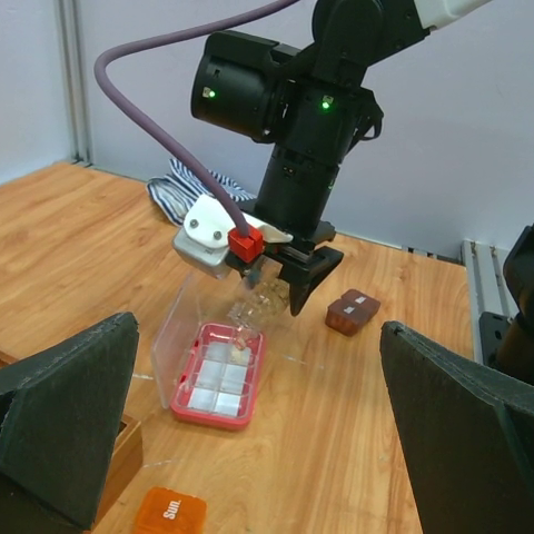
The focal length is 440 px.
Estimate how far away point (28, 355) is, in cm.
39.2
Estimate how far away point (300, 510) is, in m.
0.300
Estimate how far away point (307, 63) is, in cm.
30.5
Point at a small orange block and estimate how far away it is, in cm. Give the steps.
Location: (167, 512)
Edge pixels: (139, 510), (206, 510)
Apparent size = 206 − 139 = 67 px
True size ≈ 4.1 cm
Distance = focal length × true size / apparent size = 440 × 4.1 / 67 = 26.9 cm
